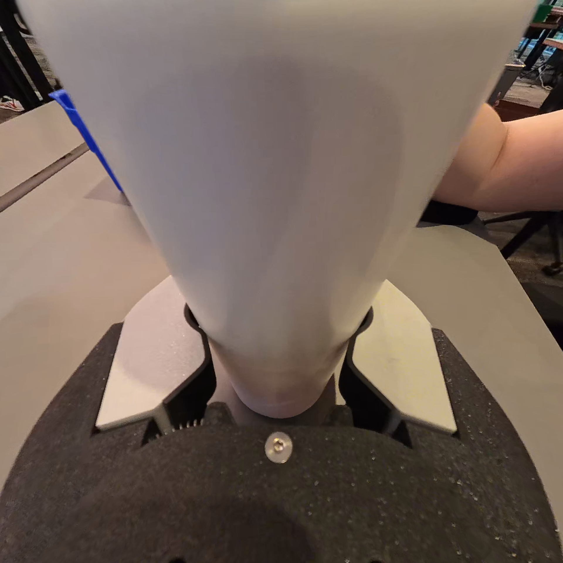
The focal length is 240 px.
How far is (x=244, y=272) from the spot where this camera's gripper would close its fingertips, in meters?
0.093

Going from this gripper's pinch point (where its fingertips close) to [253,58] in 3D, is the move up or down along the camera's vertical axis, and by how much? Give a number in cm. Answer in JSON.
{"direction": "up", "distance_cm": 1.8}

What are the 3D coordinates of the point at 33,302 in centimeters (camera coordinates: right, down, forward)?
(-21.1, 1.8, 20.1)

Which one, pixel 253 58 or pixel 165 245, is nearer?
pixel 253 58

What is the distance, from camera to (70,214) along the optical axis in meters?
0.271

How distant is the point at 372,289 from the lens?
0.066 meters

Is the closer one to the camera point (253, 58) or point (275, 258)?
point (253, 58)

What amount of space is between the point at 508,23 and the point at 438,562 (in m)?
0.076

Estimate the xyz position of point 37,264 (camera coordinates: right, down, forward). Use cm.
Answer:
(-23.3, -1.7, 22.6)

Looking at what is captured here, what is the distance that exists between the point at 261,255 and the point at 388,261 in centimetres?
3.4

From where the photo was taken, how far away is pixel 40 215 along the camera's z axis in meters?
0.267

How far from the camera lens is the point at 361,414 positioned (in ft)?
0.232

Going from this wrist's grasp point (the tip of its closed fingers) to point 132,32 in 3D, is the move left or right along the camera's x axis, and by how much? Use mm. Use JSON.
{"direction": "left", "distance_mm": 16}

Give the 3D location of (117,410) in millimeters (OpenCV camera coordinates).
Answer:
(-41, 32, 59)

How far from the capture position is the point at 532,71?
11.853ft

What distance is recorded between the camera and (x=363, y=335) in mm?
83

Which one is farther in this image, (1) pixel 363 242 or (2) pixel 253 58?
(1) pixel 363 242

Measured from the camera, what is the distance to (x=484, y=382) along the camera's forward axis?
18.9 centimetres

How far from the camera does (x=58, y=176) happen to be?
12.39 inches

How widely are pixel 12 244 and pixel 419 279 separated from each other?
1.375 feet

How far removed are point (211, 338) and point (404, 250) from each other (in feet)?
0.855

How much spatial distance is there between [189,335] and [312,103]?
7.4 cm

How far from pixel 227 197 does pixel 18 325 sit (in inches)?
10.02

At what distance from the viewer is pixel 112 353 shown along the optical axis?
0.241ft

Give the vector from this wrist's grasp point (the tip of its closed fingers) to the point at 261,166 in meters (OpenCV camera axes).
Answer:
(-0.002, -0.010, -0.109)
